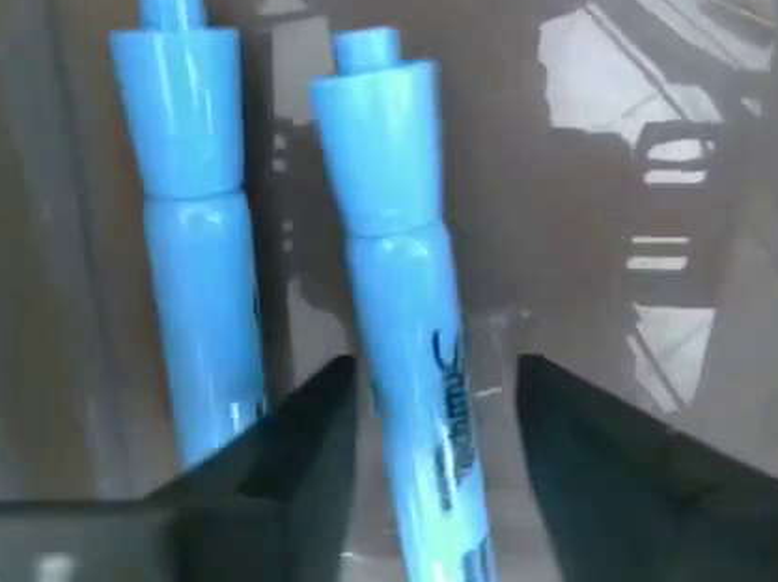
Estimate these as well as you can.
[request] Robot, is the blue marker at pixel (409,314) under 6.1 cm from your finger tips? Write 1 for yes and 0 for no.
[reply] 1
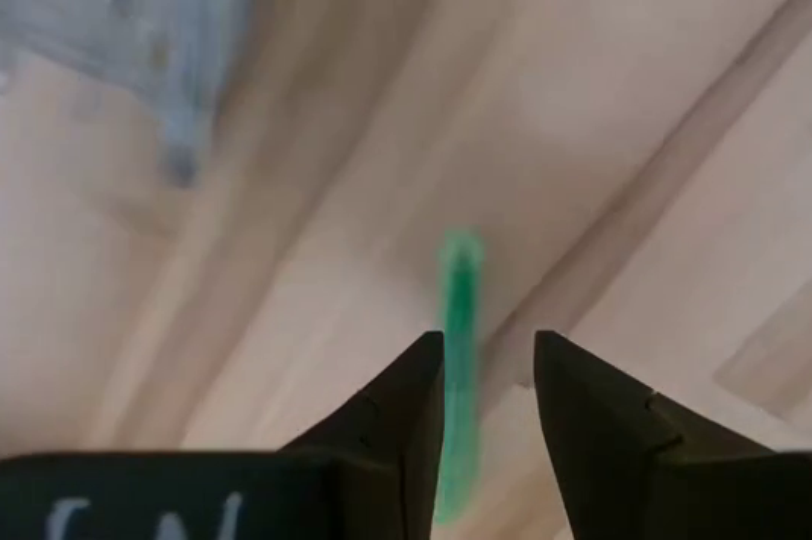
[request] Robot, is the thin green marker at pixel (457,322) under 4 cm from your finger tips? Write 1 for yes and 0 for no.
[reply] 1
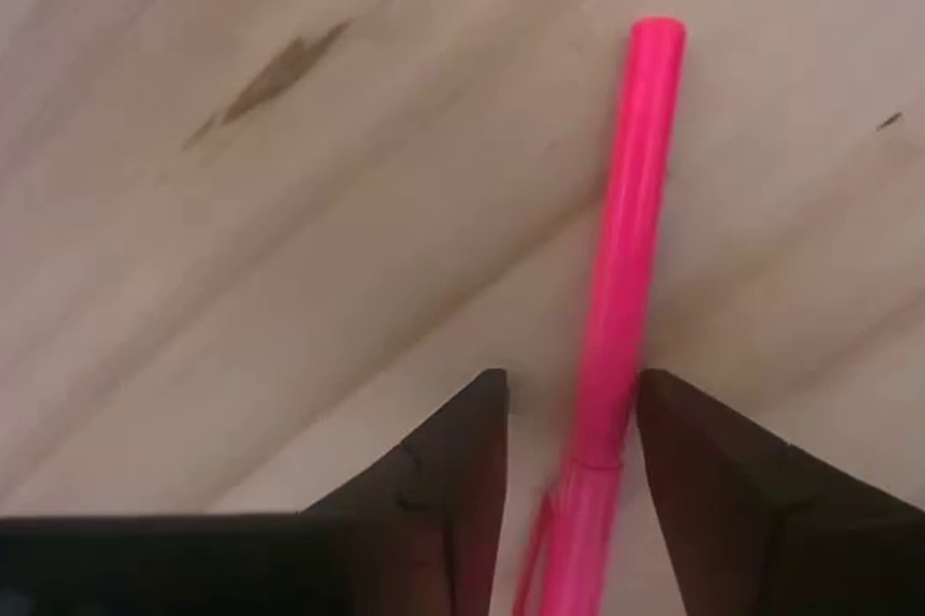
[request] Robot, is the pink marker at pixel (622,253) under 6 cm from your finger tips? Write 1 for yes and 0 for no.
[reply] 1
